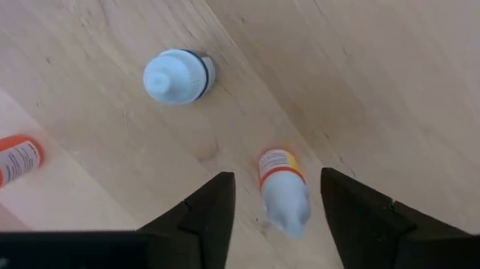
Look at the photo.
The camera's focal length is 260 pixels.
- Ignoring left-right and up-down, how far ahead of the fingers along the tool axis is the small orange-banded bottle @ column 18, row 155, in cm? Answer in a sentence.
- Measured along the approach axis, the fingertips are short of the small orange-banded bottle @ column 18, row 155 by 0.8 centimeters.
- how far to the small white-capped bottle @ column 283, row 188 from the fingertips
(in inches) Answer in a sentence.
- The Euclidean distance from the gripper fingertips to the small white-capped bottle @ column 283, row 188 is 0.5 inches.
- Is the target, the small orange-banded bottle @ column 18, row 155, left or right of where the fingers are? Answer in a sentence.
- Measured against the claw, the small orange-banded bottle @ column 18, row 155 lies left.
